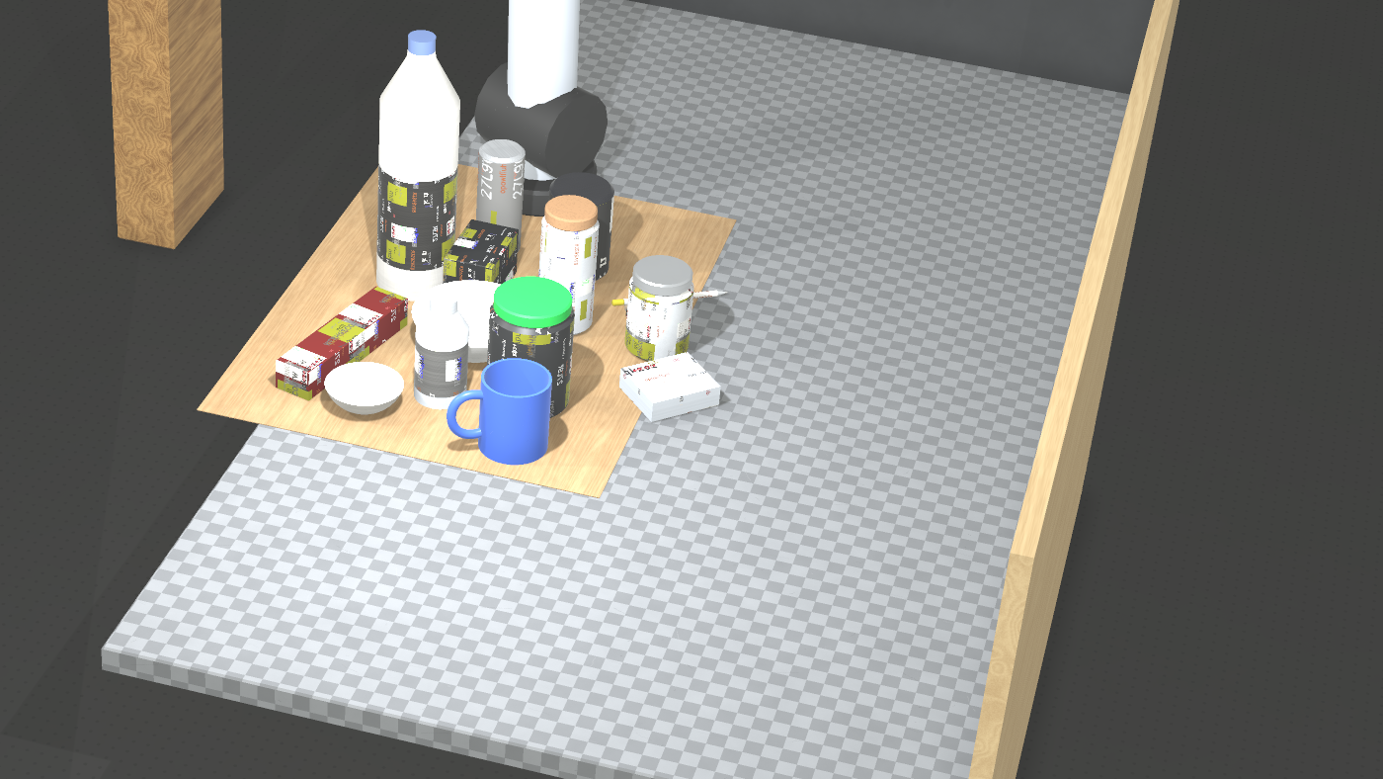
Input: depth of the can @ column 501, row 184
Output: 3.12 metres
Input: depth of the box @ column 669, row 387
Output: 2.94 metres
Input: depth of the bottle @ column 417, row 172
Output: 2.99 metres
Input: depth of the jar @ column 659, row 307
Output: 2.98 metres
Input: depth of the spot at pixel column 533, row 387
Output: 2.86 metres
Input: depth of the spot at pixel column 505, row 399
Output: 2.80 metres
Input: Taking depth into account, what's the distance between the bottle @ column 417, row 172 and the can @ column 501, row 184?
Output: 0.15 metres
Input: Let me know the depth of the spot at pixel column 644, row 574.
Output: 2.71 metres
